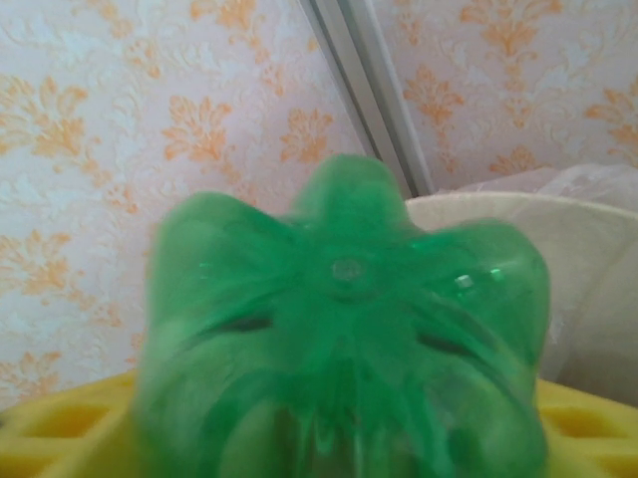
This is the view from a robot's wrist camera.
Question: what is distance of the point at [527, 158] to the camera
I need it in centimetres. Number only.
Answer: 28.2

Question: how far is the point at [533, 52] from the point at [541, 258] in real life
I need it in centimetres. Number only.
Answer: 12.0

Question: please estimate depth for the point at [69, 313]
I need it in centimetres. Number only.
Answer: 27.8

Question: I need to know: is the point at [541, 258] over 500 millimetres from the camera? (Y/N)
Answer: N

